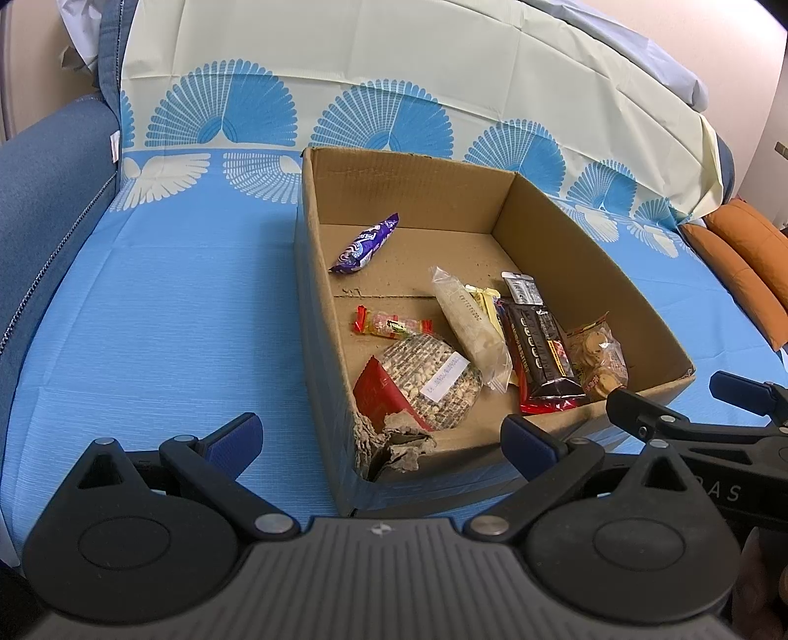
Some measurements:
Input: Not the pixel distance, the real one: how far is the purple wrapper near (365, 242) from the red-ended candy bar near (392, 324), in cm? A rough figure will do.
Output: 10
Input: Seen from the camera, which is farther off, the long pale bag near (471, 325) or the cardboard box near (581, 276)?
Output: cardboard box
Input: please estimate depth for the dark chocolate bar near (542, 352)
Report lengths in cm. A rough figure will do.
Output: 30
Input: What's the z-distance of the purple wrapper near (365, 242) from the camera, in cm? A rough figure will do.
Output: 38
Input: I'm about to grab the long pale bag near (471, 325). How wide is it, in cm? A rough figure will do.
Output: 3
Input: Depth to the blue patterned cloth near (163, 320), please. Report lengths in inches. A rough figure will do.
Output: 13
